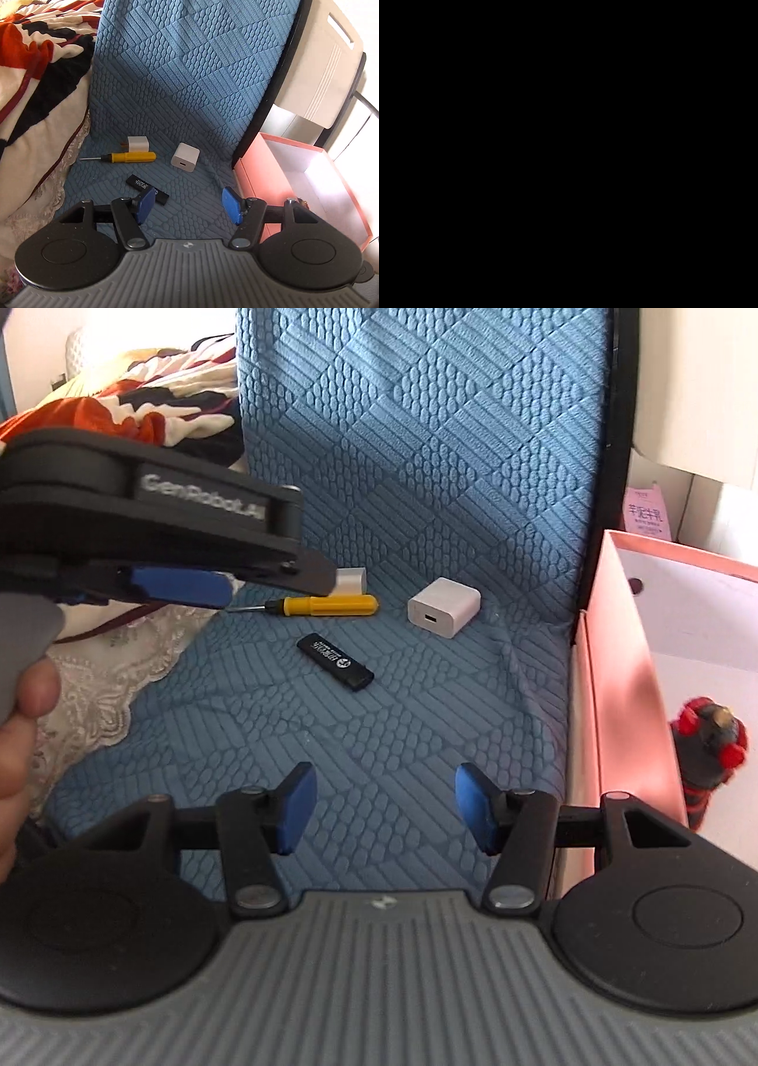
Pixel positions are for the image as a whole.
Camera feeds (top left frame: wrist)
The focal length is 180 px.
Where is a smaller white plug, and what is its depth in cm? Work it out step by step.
Location: (137, 144)
Edge pixels: (128, 144), (149, 144)
Apparent span = 149 - 128 = 21 px
Actual span ≈ 4.4 cm
Distance = focal length · actual span / apparent span = 180 · 4.4 / 21 = 37.7 cm
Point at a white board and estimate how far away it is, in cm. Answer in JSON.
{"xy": [324, 71], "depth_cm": 33.2}
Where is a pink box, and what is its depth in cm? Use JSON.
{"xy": [260, 180], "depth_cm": 36.6}
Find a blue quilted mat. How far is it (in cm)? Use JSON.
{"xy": [179, 78], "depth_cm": 33.1}
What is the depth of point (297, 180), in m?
0.46
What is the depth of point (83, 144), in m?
0.34
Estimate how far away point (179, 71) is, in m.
0.32
